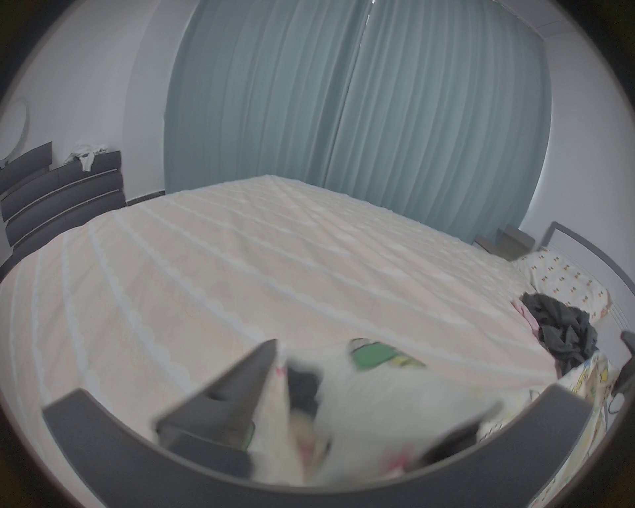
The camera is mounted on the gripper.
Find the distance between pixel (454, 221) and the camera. 101.1 cm
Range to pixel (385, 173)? 100.3 cm
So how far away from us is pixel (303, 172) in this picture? 109.8 cm
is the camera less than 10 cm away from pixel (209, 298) No
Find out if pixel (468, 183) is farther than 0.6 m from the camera Yes
